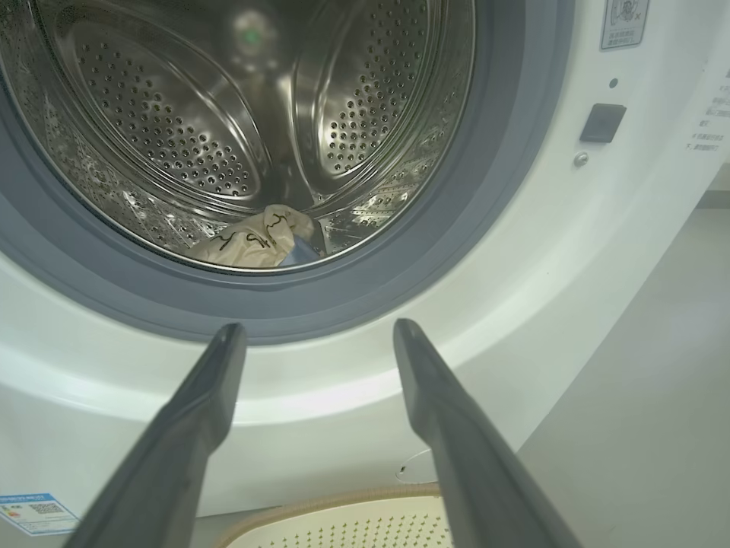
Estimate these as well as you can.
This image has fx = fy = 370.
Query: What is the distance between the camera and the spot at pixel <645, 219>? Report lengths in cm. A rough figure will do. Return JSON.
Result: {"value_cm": 25}
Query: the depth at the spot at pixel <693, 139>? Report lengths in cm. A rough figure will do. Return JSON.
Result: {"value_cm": 22}
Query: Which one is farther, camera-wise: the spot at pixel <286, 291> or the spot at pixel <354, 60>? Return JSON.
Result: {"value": "spot at pixel <354, 60>"}
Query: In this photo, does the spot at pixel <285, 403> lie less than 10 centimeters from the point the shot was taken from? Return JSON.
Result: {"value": false}
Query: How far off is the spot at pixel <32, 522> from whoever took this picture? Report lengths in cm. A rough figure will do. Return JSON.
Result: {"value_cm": 33}
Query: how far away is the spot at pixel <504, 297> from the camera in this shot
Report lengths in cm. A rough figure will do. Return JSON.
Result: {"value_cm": 29}
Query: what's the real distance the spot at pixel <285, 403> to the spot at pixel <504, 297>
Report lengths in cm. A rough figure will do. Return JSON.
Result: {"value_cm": 19}
